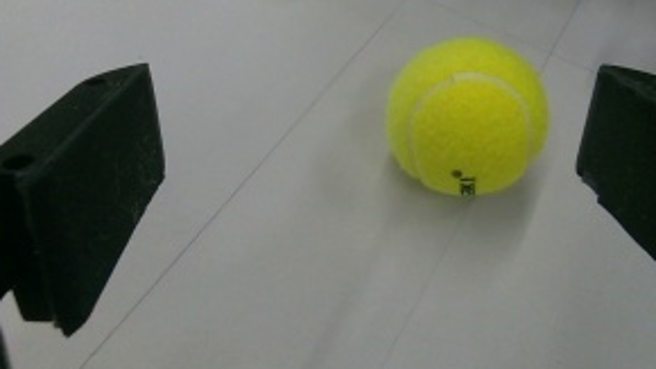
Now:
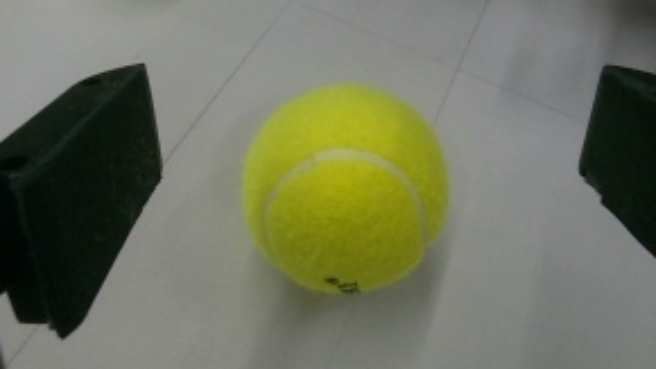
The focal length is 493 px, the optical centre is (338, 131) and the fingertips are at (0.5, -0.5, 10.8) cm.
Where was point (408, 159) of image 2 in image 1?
[521, 86]
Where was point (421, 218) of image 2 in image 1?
[529, 130]
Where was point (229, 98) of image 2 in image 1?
[362, 62]
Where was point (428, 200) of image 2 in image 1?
[534, 118]
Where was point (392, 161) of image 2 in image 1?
[510, 85]
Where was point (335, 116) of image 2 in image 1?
[468, 52]
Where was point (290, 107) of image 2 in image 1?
[430, 49]
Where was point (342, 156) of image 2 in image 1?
[474, 77]
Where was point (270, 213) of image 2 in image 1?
[416, 118]
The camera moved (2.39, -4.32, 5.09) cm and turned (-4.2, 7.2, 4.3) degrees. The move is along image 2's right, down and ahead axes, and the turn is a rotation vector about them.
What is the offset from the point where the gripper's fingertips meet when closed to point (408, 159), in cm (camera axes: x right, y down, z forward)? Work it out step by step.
Match in image 1: (521, 86)
Lens distortion: small
Without the rotation = (521, 86) rotated by (4.2, -7.2, -4.3) degrees = (450, 41)
Shift in y = 41 - 159 = -118 px
Pixels from centre = 41 - 131 = -90 px
Depth = (focal length · move down - pixels from centre · move ahead) / shift = (493 · (-4.32) - (-90) · 5.09) / (-118) = (-2129.76 - (-458.1)) / (-118) = -1671.66 / (-118) = 14.2 cm
Right of the camera = (x - centre x) · depth / focal length = (408 - 338) · 14.2 / 493 = 2.0 cm
Down from the camera = (y - centre y) · depth / focal length = (159 - 131) · 14.2 / 493 = 0.8 cm
Offset = (right, down, depth) - fingertips = (2.0, 0.8, 14.2) - (0.5, -0.5, 10.8) = (1.5, 1.3, 3.4) cm
If I closed now, would that point be between the fingertips? no
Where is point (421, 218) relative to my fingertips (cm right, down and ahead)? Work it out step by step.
Match in image 1: (529, 130)
Lens distortion: small
Without the rotation = (529, 130) rotated by (4.2, -7.2, -4.3) degrees = (459, 83)
Shift in y = 83 - 218 = -135 px
Pixels from centre = 83 - 131 = -48 px
Depth = (focal length · move down - pixels from centre · move ahead) / shift = (493 · (-4.32) - (-48) · 5.09) / (-135) = (-2129.76 - (-244.32)) / (-135) = -1885.44 / (-135) = 14.0 cm
Right of the camera = (x - centre x) · depth / focal length = (421 - 338) · 14.0 / 493 = 2.4 cm
Down from the camera = (y - centre y) · depth / focal length = (218 - 131) · 14.0 / 493 = 2.5 cm
Offset = (right, down, depth) - fingertips = (2.4, 2.5, 14.0) - (0.5, -0.5, 10.8) = (1.9, 3.0, 3.2) cm
If I closed now, would that point be between the fingertips? no
